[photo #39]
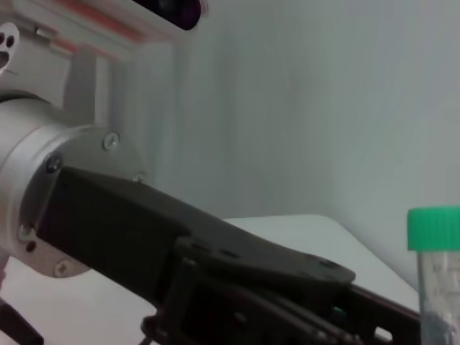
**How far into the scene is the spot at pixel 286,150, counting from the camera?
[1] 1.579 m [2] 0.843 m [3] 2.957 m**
[2] 0.843 m

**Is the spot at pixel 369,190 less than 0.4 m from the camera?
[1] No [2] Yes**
[1] No

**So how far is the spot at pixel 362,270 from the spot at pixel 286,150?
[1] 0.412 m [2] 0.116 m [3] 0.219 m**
[3] 0.219 m

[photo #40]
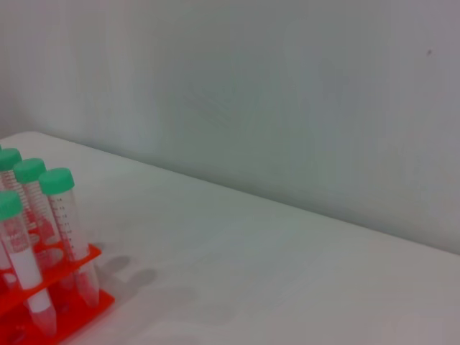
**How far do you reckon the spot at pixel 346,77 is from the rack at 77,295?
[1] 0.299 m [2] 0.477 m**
[1] 0.299 m

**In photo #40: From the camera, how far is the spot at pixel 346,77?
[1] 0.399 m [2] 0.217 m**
[1] 0.399 m

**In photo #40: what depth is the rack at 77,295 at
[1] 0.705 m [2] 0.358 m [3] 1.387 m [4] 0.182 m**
[2] 0.358 m

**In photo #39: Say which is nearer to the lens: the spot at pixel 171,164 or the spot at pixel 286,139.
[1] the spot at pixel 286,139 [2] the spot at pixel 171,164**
[1] the spot at pixel 286,139

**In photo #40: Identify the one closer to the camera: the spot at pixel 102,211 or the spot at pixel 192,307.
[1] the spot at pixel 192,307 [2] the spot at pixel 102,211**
[1] the spot at pixel 192,307

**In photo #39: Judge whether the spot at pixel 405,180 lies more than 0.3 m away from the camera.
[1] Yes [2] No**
[1] Yes

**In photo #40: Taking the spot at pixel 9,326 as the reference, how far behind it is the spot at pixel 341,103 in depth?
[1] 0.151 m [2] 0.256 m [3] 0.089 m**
[3] 0.089 m

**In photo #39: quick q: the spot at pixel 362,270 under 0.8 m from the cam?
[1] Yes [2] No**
[1] Yes

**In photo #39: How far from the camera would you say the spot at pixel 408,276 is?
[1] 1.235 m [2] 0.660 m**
[2] 0.660 m

